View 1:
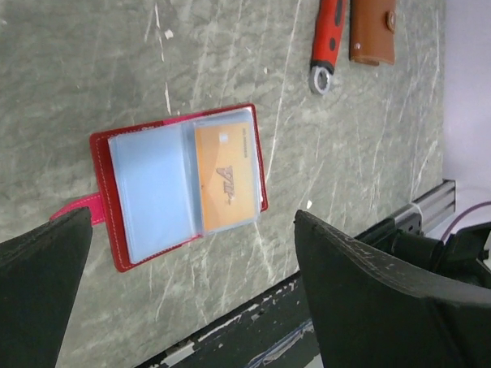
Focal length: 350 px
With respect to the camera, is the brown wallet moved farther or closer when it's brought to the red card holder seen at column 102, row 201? closer
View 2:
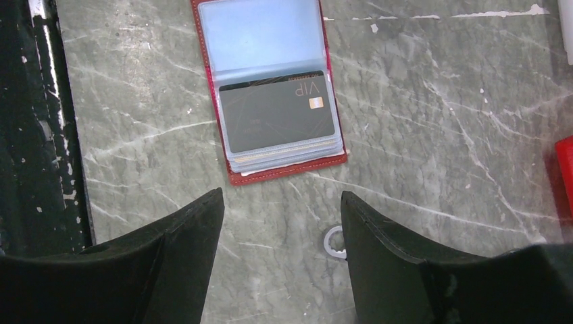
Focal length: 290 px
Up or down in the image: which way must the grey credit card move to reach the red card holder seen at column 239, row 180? down
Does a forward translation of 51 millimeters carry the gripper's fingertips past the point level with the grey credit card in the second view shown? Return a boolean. false
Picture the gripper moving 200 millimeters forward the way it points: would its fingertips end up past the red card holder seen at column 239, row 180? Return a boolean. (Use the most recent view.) true
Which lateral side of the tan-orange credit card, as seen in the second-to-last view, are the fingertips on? left
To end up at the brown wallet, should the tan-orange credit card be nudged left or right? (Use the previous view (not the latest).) right
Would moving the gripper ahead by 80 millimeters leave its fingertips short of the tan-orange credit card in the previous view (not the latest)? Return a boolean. true
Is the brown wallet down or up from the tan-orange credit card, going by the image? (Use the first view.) up
